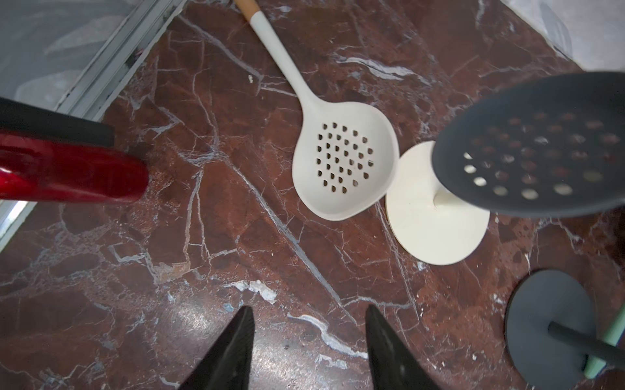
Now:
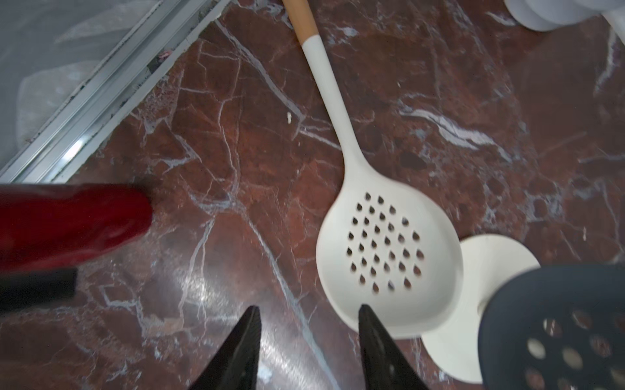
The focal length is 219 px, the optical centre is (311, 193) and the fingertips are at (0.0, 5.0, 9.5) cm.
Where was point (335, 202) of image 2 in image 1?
[300, 137]
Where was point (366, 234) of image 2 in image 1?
[330, 155]
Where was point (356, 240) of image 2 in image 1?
[323, 162]
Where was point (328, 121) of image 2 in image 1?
[282, 77]
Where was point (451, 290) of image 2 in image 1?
[392, 162]
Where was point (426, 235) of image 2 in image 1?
[372, 135]
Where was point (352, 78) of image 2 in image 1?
[295, 42]
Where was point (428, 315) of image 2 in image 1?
[380, 185]
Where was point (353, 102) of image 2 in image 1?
[299, 60]
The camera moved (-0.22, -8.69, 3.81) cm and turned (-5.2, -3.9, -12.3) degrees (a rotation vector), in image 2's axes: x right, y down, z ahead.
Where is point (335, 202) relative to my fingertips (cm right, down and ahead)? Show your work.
Same point in image 1: (300, 137)
Lens distortion: small
Without the rotation = (300, 137) rotated by (5.2, 3.9, 12.3) degrees = (329, 116)
Shift in y = 116 - 202 = -86 px
Pixels from centre = 116 - 193 = -77 px
Depth = (focal length * move down - pixels from centre * move ahead) / shift = (219 * (-8.69) - (-77) * 3.81) / (-86) = (-1903.11 - (-293.37)) / (-86) = -1609.74 / (-86) = 18.7 cm
Right of the camera = (x - centre x) * depth / focal length = (335 - 311) * 18.7 / 219 = 2.0 cm
Down from the camera = (y - centre y) * depth / focal length = (202 - 193) * 18.7 / 219 = 0.8 cm
From the fingertips = (right, down, depth) - fingertips = (2.0, 0.8, 18.7) - (0.0, 5.0, 9.5) = (2.0, -4.2, 9.2) cm
Between the fingers? no
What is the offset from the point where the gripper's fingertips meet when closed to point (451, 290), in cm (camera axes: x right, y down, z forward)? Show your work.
Same point in image 1: (392, 162)
Lens distortion: small
Without the rotation = (392, 162) rotated by (5.2, 3.9, 12.3) degrees = (418, 161)
Shift in y = 161 - 290 = -129 px
Pixels from centre = 161 - 193 = -32 px
Depth = (focal length * move down - pixels from centre * move ahead) / shift = (219 * (-8.69) - (-32) * 3.81) / (-129) = (-1903.11 - (-121.92)) / (-129) = -1781.19 / (-129) = 13.8 cm
Right of the camera: about 8.9 cm
Down from the camera: about 5.7 cm
From the fingertips = (right, down, depth) - fingertips = (8.9, 5.7, 13.8) - (0.0, 5.0, 9.5) = (8.9, 0.7, 4.3) cm
Between the fingers? no
